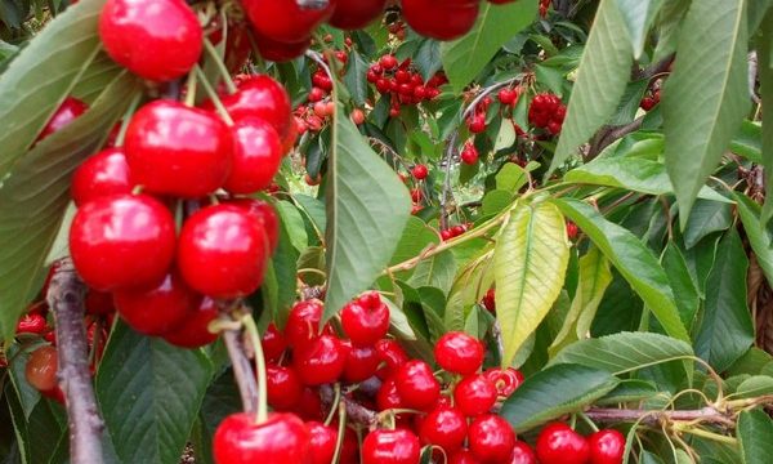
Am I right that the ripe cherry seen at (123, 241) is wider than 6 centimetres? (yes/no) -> no
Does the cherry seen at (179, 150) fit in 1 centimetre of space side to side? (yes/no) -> no
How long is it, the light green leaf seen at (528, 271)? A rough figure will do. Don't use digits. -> eight centimetres
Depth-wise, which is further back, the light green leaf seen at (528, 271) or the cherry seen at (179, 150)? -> the light green leaf
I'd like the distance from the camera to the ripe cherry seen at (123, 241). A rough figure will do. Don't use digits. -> thirty centimetres
